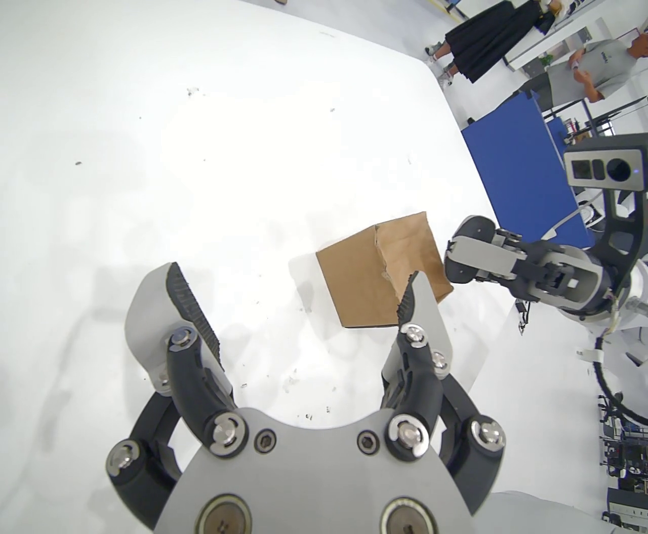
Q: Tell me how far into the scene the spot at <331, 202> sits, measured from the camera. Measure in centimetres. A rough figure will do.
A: about 27 cm
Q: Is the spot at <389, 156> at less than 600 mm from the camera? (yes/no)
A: yes
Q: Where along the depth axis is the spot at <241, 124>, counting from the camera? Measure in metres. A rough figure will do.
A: about 0.23 m
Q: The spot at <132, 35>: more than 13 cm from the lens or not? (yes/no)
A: yes
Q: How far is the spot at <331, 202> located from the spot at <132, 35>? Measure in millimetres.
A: about 229 mm
